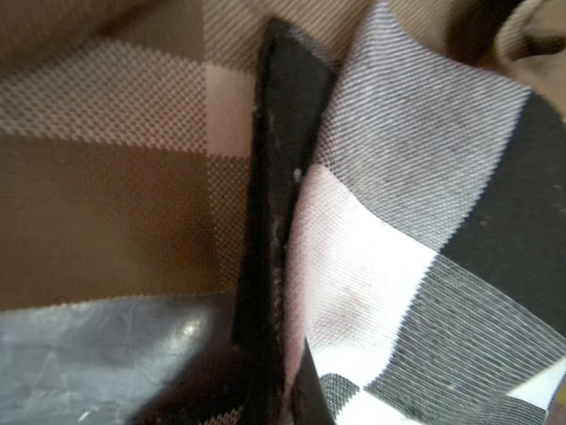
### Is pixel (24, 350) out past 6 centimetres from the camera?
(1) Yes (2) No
(1)

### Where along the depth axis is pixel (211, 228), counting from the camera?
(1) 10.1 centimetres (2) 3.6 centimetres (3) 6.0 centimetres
(1)

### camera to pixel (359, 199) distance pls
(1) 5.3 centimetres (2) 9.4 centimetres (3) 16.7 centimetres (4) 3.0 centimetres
(2)

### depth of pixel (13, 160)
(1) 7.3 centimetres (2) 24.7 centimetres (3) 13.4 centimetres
(1)

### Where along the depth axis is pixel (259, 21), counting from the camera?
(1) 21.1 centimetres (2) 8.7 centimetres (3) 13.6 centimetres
(2)

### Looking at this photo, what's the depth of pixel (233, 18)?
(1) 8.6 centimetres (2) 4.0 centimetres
(1)

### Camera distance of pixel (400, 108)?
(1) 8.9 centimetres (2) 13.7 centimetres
(1)

